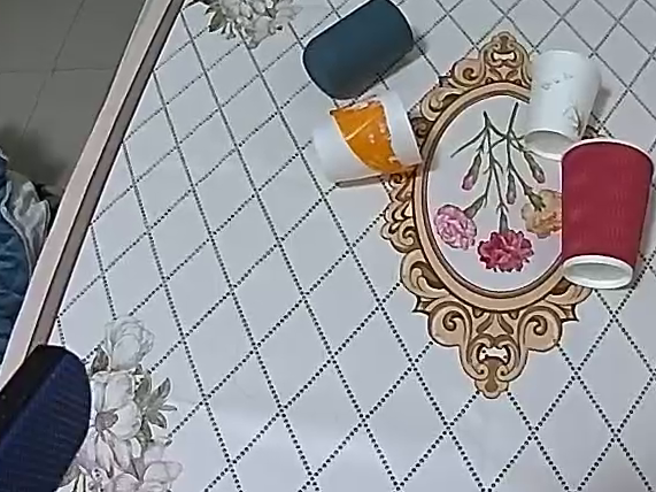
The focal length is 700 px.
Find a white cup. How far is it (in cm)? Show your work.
Pixel: (562, 105)
Edges: (552, 158), (570, 51)
Size in the image = √((570 − 552)² + (158 − 51)²) = 109 px
Actual size ≈ 10.9 cm
Depth = focal length × actual size ÷ size in the image = 700 × 10.9 ÷ 109 = 70.0 cm
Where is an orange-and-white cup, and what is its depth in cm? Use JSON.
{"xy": [367, 139], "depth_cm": 63.8}
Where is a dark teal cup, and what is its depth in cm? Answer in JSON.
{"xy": [359, 47], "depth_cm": 72.6}
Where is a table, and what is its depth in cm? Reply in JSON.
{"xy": [255, 398], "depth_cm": 55.3}
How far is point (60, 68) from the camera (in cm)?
193.2
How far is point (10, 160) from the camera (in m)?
1.72
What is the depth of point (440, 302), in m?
0.59
